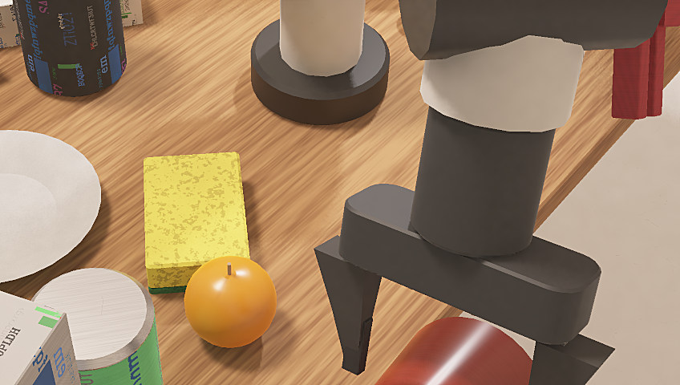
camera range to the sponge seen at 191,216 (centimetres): 81.6
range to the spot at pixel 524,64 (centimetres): 47.1
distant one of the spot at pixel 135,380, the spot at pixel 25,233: spot at pixel 25,233
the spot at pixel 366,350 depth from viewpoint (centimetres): 59.6
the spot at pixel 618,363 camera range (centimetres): 174.6
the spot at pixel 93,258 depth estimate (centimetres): 82.5
